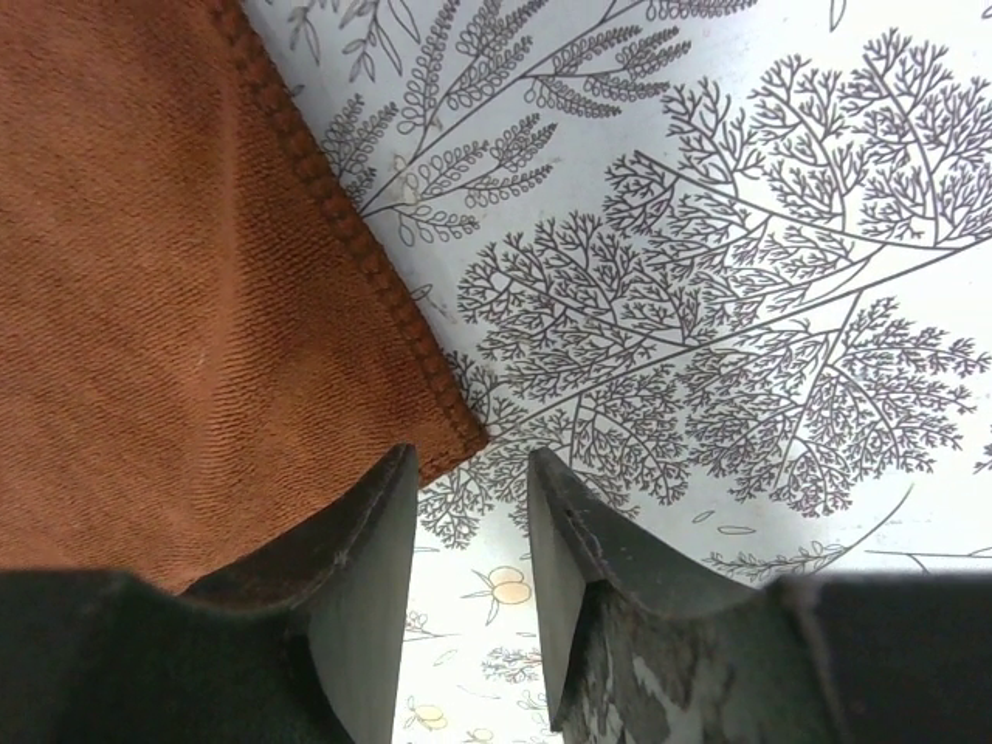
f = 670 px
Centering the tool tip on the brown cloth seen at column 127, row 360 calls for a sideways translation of 0.08 metres to the left.
